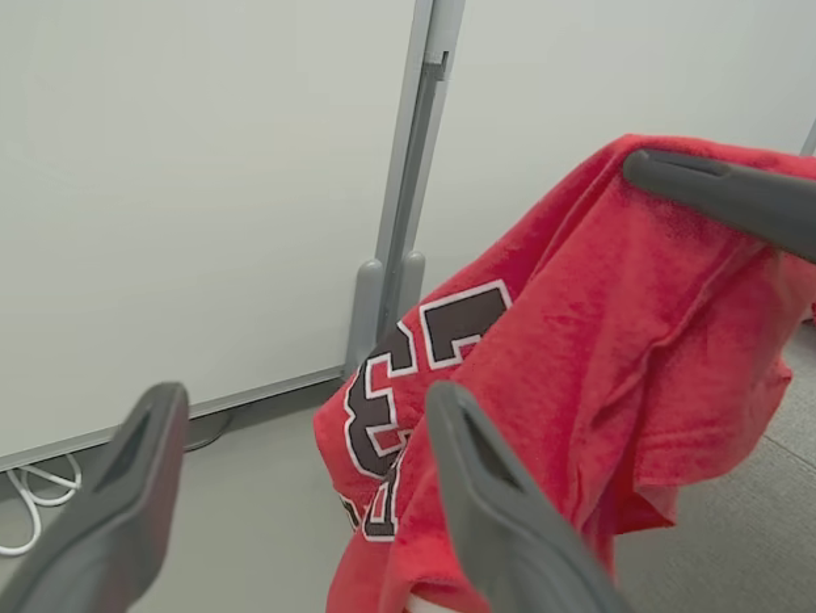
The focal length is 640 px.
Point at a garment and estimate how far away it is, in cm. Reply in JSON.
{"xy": [612, 326], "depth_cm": 19.8}
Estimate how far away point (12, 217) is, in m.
0.582
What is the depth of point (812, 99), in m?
1.303
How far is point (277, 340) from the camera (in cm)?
83.4
